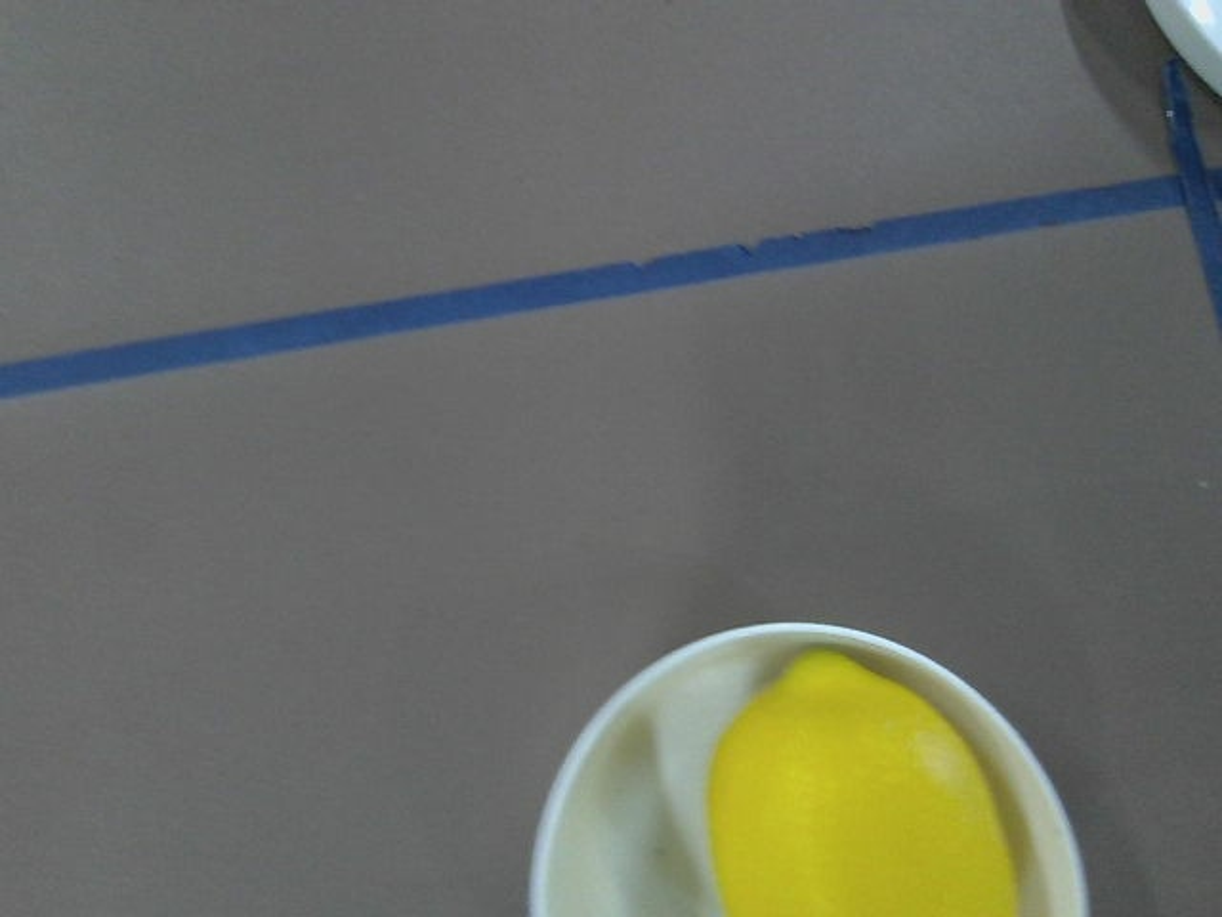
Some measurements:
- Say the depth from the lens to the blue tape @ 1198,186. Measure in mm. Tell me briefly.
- About 258 millimeters from the camera.
